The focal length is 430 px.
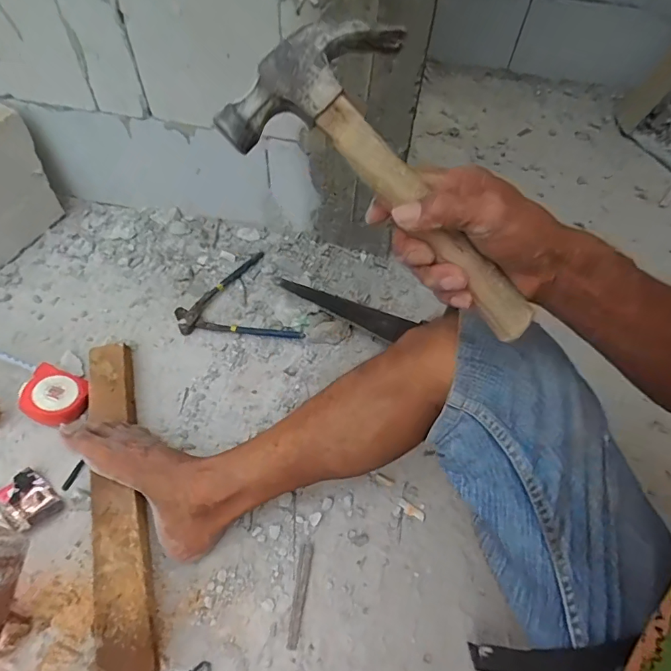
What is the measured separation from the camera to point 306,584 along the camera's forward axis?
513mm

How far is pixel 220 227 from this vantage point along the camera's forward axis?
897mm

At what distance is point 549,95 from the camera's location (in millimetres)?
1439

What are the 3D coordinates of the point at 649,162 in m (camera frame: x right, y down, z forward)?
(0.873, -0.480, 1.189)

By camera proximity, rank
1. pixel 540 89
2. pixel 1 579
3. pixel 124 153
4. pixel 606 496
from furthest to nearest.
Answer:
pixel 540 89, pixel 124 153, pixel 606 496, pixel 1 579

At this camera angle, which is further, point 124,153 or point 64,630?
point 124,153

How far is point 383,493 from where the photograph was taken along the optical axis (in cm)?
58.2

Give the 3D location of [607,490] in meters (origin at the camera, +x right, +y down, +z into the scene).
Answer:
(0.236, 0.135, 0.370)

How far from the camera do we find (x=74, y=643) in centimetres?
47.8

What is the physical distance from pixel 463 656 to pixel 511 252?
464 mm

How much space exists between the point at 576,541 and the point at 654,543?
3.18 inches

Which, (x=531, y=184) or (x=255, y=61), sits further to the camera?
(x=531, y=184)

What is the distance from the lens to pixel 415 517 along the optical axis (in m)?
0.562

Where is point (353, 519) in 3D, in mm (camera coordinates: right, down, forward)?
(24, 238, 556)

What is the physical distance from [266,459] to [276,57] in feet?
1.234

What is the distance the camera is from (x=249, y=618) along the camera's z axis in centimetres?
49.2

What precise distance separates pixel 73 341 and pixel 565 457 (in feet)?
2.403

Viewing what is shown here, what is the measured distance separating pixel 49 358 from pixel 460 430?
0.661 m

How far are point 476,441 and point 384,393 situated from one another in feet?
0.310

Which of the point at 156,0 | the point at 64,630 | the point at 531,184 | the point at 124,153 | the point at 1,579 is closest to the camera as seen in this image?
the point at 1,579

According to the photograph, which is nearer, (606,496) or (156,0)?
(606,496)

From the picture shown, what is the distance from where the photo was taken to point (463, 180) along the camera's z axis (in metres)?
0.284

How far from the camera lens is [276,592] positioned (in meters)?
0.506
